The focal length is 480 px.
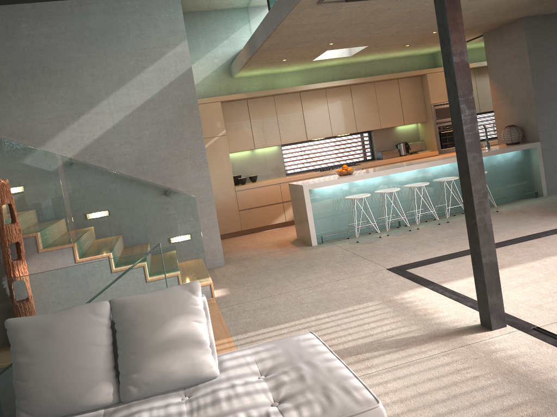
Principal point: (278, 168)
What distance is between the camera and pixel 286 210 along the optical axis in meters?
8.98

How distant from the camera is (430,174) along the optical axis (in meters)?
7.59

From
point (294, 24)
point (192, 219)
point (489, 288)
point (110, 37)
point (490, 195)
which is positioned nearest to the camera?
point (489, 288)

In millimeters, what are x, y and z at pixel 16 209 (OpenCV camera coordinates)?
(-2542, 399, 4656)

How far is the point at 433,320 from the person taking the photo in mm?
3680

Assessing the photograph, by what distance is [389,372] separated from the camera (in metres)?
3.00

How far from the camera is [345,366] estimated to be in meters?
2.34

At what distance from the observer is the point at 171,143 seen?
6469mm

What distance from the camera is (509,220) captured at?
21.7 ft

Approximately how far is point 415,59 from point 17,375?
963 centimetres

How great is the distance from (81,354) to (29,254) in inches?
114

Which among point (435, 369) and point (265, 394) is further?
point (435, 369)

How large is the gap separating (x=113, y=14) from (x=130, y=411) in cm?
533

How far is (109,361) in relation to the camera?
2368 millimetres

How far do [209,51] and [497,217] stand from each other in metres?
5.84

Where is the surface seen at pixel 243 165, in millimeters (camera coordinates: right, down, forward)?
(-686, -57, 9397)

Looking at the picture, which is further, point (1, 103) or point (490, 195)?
point (490, 195)

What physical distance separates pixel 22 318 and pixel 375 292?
10.2 feet

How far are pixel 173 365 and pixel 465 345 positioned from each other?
6.43 ft

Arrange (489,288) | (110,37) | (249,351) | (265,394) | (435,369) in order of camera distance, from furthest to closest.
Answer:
(110,37)
(489,288)
(435,369)
(249,351)
(265,394)

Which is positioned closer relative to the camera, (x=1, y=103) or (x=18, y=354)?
(x=18, y=354)

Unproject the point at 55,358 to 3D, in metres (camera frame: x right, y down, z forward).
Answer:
(-1.06, 0.90, 2.27)

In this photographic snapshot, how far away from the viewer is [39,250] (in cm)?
478
